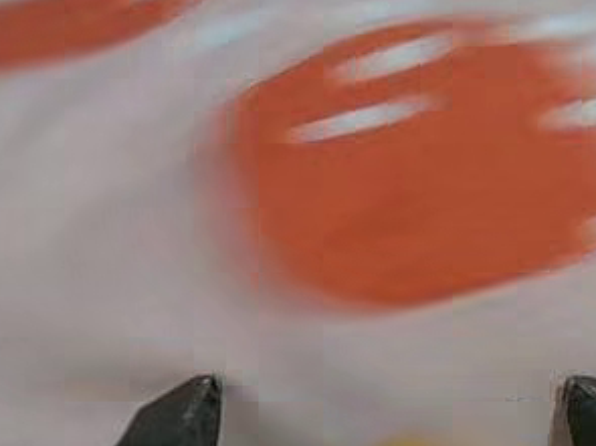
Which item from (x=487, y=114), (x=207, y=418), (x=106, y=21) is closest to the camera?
(x=207, y=418)

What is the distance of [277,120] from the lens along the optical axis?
0.501 feet

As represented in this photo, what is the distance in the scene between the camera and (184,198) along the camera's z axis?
0.142 m

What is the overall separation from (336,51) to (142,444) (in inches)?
4.00

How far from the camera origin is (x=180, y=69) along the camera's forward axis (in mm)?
174

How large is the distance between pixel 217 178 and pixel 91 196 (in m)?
0.022

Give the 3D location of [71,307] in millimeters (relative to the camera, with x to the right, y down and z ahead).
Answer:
(-35, 13, 129)

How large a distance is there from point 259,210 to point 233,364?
0.097 ft

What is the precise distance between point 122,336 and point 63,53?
8.9cm

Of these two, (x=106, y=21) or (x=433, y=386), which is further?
(x=106, y=21)

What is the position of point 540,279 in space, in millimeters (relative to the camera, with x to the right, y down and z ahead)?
(35, 8, 118)

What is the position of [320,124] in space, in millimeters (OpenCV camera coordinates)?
(4, -18, 149)

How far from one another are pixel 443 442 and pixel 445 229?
1.33 inches

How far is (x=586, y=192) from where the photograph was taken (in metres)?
0.128

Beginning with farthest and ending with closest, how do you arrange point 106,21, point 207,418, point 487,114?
point 106,21, point 487,114, point 207,418

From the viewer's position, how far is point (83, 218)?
0.143 meters

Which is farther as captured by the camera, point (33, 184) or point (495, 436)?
point (33, 184)

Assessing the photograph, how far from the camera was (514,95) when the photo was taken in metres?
0.148

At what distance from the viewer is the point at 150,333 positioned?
0.123 m

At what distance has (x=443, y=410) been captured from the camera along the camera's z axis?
0.109 meters

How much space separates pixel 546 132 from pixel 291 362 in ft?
0.198

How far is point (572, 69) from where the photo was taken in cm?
15.4
